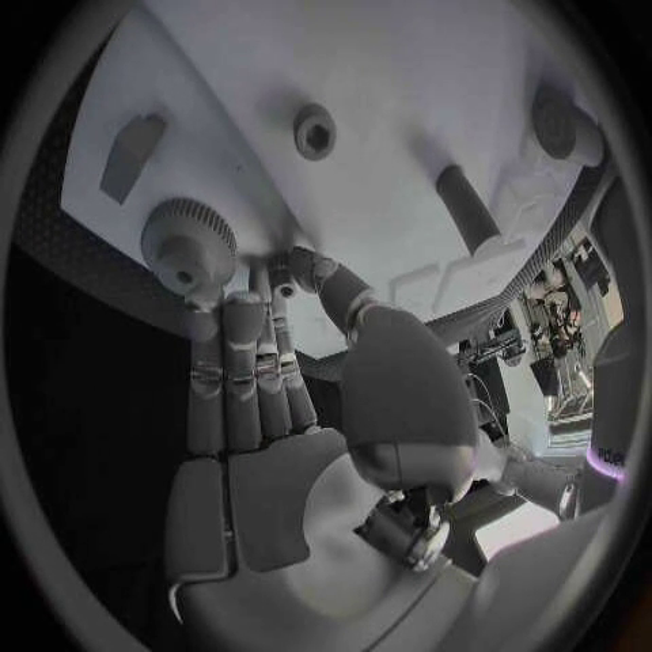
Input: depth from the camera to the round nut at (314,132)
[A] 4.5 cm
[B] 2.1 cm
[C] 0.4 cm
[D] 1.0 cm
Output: A
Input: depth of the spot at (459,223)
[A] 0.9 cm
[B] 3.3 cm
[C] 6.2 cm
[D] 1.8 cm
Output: C
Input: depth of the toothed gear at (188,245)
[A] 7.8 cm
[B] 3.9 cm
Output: A
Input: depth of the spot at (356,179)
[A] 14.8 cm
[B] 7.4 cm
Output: B
